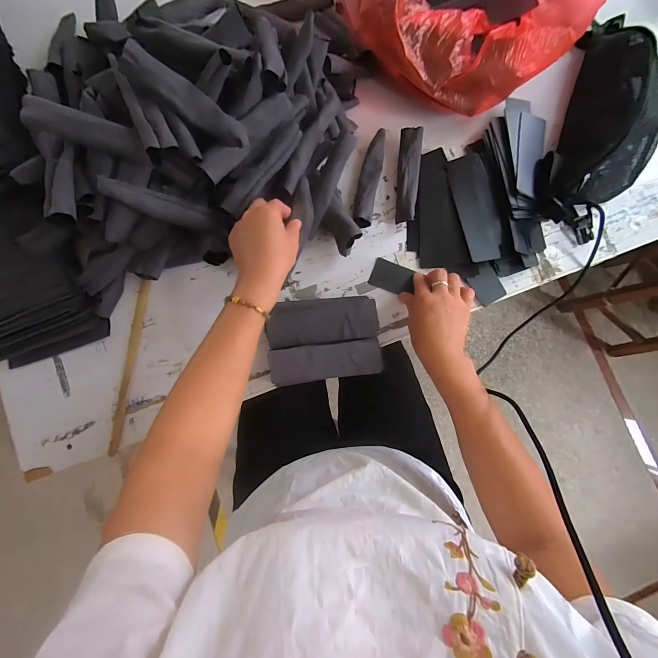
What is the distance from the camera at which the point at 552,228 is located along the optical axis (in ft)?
1.662

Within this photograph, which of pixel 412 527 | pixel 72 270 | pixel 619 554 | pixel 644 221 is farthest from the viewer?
pixel 619 554

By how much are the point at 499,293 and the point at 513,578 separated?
0.386 meters

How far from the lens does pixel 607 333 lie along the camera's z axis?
127.2 centimetres

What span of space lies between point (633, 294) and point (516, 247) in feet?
3.532

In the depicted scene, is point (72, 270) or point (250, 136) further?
point (72, 270)

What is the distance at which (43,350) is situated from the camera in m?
0.470

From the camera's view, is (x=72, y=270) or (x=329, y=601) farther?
(x=72, y=270)

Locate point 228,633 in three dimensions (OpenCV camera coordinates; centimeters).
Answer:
(-6.0, 18.3, 19.3)

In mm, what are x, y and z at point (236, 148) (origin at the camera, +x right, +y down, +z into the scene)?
(-117, -227, 405)

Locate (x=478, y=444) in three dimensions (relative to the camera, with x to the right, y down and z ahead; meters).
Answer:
(0.177, 0.136, 0.379)

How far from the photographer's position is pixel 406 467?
44.9 centimetres

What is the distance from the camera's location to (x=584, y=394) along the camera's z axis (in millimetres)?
1264

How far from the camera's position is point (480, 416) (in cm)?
38.2

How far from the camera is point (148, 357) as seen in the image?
48.1 cm

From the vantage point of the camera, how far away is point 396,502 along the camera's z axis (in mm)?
361

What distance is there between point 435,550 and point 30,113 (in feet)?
1.928

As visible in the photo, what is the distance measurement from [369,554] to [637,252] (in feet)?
4.702

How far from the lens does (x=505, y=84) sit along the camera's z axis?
1.464 feet

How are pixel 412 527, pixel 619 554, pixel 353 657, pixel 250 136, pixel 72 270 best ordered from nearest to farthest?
1. pixel 353 657
2. pixel 412 527
3. pixel 250 136
4. pixel 72 270
5. pixel 619 554

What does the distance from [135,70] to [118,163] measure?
0.101m

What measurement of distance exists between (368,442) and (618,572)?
1197 mm
